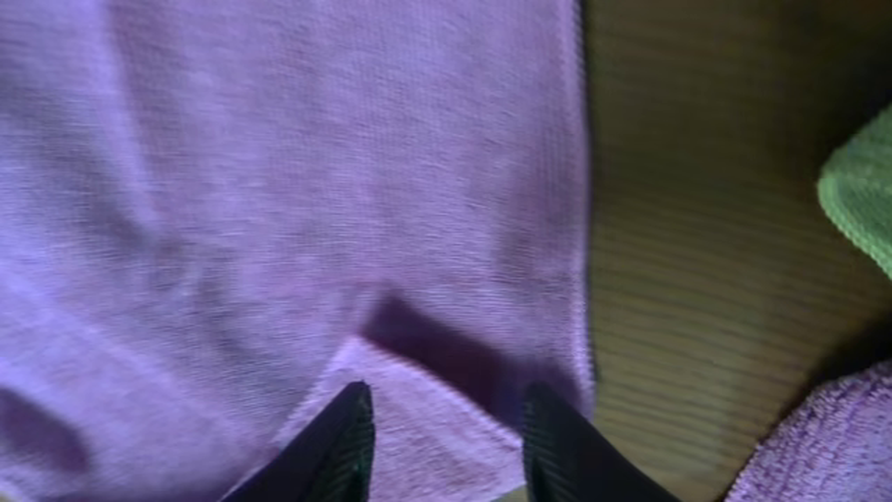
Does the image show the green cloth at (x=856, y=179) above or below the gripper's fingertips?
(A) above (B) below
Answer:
(A) above
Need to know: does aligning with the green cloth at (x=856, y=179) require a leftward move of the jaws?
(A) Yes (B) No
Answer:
(B) No
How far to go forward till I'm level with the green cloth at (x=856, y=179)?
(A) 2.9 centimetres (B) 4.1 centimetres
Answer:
(B) 4.1 centimetres
